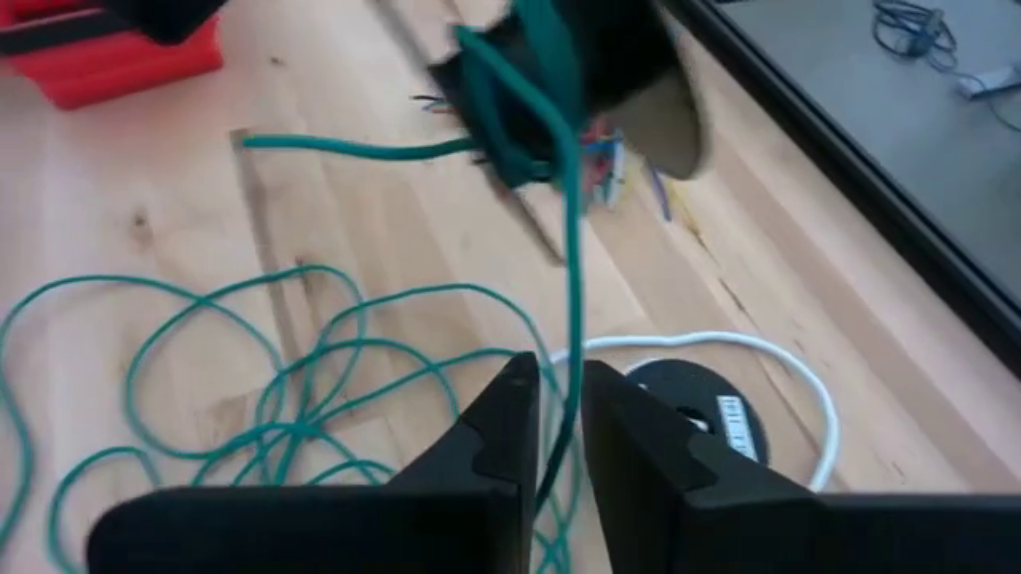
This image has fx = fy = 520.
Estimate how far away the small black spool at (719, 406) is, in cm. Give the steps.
True size ~ 5.5 cm
Opposite edges: (650, 362), (766, 437)
Apparent size = sqrt((766 - 650)**2 + (437 - 362)**2) = 138 px
Depth = focal length * true size / apparent size = 520 * 5.5 / 138 = 20.7 cm
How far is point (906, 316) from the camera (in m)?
0.30
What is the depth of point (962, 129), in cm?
173.6
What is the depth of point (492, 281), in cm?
27.1
